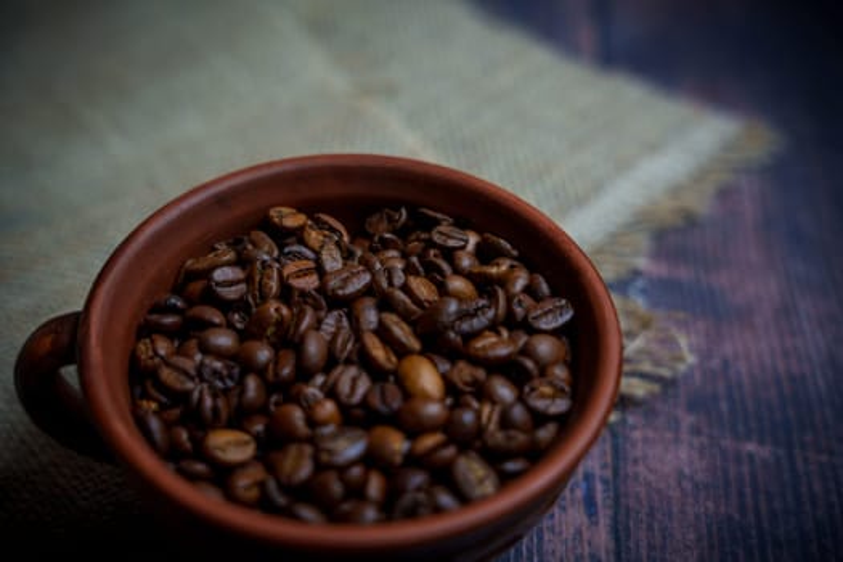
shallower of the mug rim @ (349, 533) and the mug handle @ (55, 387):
The mug rim
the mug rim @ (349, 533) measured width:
11.2 cm
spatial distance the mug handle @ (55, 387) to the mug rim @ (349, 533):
8.1 cm
